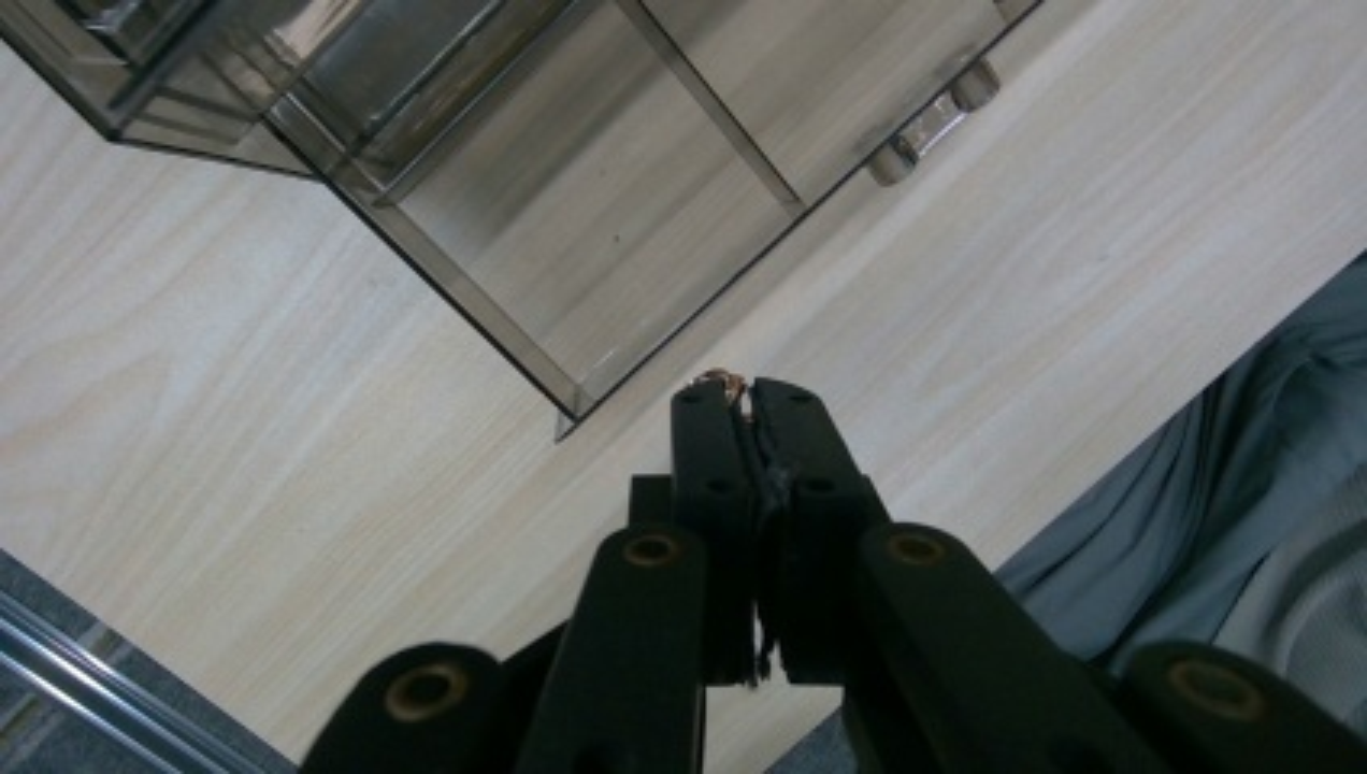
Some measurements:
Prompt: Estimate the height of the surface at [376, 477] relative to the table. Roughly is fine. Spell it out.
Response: zero centimetres

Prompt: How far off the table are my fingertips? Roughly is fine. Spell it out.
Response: ten centimetres

